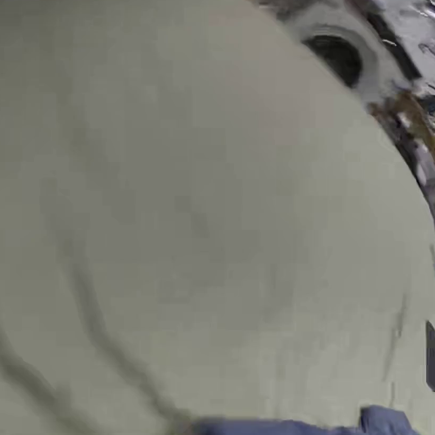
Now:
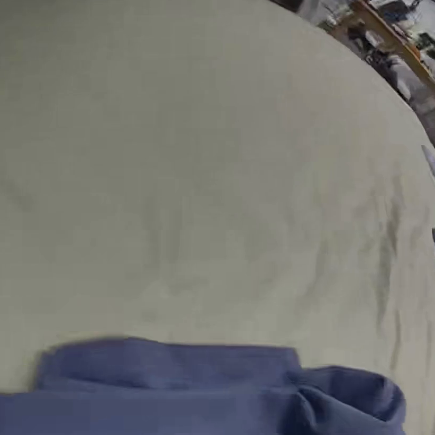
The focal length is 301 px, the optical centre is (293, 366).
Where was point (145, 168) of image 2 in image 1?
[274, 239]
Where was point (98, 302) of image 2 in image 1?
[243, 332]
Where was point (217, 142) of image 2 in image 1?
[313, 230]
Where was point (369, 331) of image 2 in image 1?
[377, 395]
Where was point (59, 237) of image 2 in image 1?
[224, 274]
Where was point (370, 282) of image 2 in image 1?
[383, 360]
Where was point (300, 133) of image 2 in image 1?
[358, 231]
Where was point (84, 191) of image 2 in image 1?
[240, 244]
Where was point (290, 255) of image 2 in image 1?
[342, 330]
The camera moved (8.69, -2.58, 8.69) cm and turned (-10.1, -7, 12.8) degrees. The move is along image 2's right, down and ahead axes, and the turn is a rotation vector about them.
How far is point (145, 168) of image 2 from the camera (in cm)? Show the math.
In image 1: (274, 239)
Lens distortion: too large to triangulate
Depth ≈ 16.8 cm
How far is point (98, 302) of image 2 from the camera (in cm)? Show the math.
In image 1: (243, 332)
Lens distortion: too large to triangulate
Depth ≈ 14.2 cm
